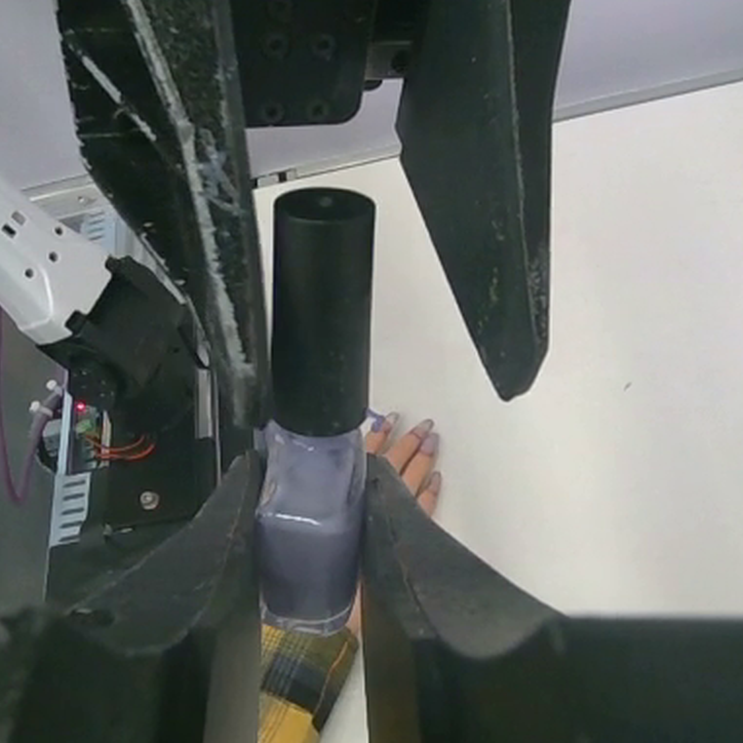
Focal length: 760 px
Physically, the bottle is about 70 mm in length.
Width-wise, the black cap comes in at 14 mm.
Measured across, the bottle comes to 14 mm.
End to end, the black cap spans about 38 mm.
